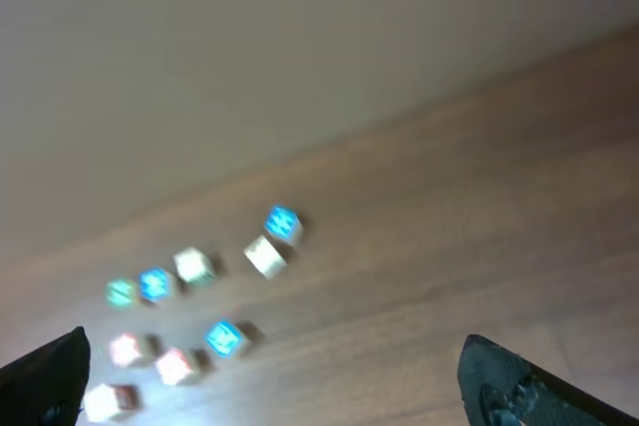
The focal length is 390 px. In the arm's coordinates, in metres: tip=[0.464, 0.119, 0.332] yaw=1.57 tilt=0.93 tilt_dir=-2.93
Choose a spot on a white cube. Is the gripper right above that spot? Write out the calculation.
White cube: at (260, 252)
Where the gripper would land: (368, 393)
Offset right in the picture ≈ -0.108 m
Offset up in the picture ≈ 0.152 m
Picture right, in the arm's axes = (cos(yaw), sin(yaw)) = (cos(1.57), sin(1.57)) = (0.001, 1.000)
Picture up, in the arm's axes = (-sin(yaw), cos(yaw)) = (-1.000, 0.001)
Move = offset right × picture right + offset up × picture up = -0.108 × (0.001, 1.000) + 0.152 × (-1.000, 0.001) = (-0.152, -0.108) m
Goal = tip + move = (0.464, 0.119) + (-0.152, -0.108) = (0.312, 0.011) m
Length of the move = √((-0.152)² + (-0.108)²) = 0.186 m
Lined up (within 0.02 m)? 0.186 ≥ 0.02, so no
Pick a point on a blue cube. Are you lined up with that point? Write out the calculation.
Blue cube: at (282, 224)
Where the gripper would land: (368, 393)
Offset right in the picture ≈ -0.081 m
Offset up in the picture ≈ 0.187 m
Picture right, in the arm's axes = (cos(yaw), sin(yaw)) = (cos(1.57), sin(1.57)) = (0.001, 1.000)
Picture up, in the arm's axes = (-sin(yaw), cos(yaw)) = (-1.000, 0.001)
Move = offset right × picture right + offset up × picture up = -0.081 × (0.001, 1.000) + 0.187 × (-1.000, 0.001) = (-0.187, -0.081) m
Goal = tip + move = (0.464, 0.119) + (-0.187, -0.081) = (0.277, 0.038) m
Length of the move = √((-0.187)² + (-0.081)²) = 0.204 m
Lined up (within 0.02 m)? 0.204 ≥ 0.02, so no
